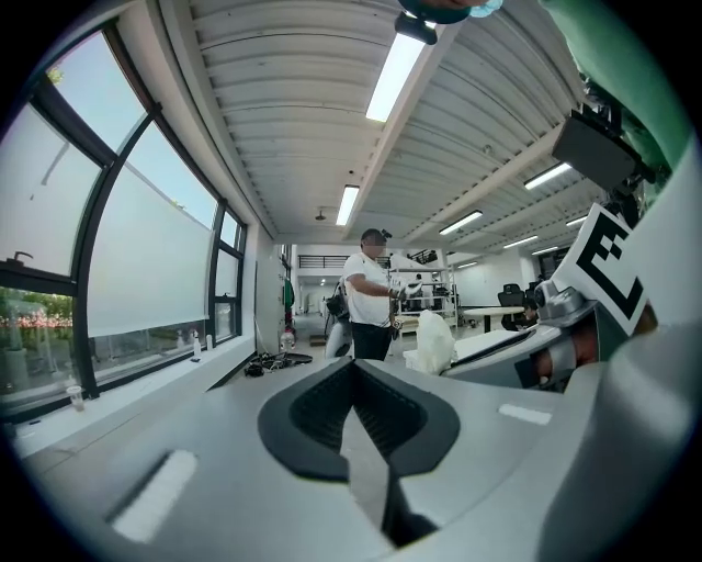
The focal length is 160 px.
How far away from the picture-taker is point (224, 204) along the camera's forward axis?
2056 millimetres

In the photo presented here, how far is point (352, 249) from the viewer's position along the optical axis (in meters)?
5.14

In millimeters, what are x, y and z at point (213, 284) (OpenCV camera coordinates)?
(-1881, 86, 1915)

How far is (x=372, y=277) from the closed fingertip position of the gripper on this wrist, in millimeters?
1230

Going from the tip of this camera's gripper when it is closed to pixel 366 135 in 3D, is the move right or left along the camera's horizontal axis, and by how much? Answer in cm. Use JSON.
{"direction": "right", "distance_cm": 19.5}

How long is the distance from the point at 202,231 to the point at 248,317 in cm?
171.0

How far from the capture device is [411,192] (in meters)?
2.71

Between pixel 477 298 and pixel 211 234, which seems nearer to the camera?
pixel 211 234

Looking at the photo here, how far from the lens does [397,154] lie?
1848mm

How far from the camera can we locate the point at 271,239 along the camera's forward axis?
13.139 feet

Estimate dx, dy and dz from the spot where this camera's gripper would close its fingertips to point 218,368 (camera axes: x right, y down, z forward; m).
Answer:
(-1.546, 1.005, 1.400)

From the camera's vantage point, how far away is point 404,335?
432.5 cm

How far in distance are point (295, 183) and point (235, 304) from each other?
2.37m

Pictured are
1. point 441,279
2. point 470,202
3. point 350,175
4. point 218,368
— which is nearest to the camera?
point 218,368

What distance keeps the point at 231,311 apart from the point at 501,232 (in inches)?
288.38

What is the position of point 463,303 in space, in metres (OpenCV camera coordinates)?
(3.871, 0.847, 4.957)

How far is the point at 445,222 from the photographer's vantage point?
3.61m

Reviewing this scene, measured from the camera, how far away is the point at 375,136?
1.58 meters

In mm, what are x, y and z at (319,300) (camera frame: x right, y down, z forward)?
(-942, 685, 5165)

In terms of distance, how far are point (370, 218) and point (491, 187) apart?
2.54 metres

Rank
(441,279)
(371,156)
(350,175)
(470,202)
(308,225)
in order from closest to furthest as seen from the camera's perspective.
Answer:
1. (371,156)
2. (350,175)
3. (470,202)
4. (308,225)
5. (441,279)

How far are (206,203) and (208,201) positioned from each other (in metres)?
0.07

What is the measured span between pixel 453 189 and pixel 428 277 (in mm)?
2715

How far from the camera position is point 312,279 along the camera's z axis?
5.20 meters

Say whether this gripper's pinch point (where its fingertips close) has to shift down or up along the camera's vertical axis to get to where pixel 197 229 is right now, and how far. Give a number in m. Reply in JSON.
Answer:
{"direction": "up", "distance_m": 0.662}

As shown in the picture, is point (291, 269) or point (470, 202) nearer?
point (470, 202)

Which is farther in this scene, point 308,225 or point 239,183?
point 308,225
